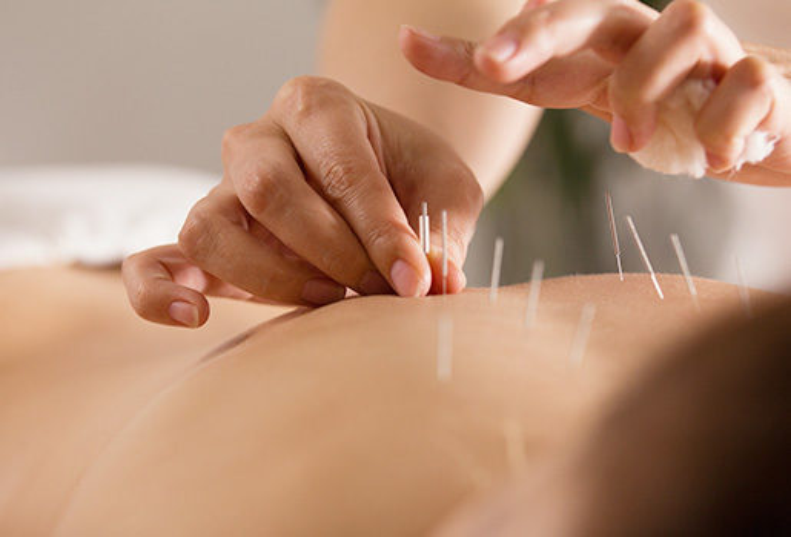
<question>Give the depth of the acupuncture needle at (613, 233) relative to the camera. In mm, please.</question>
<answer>Around 470 millimeters</answer>
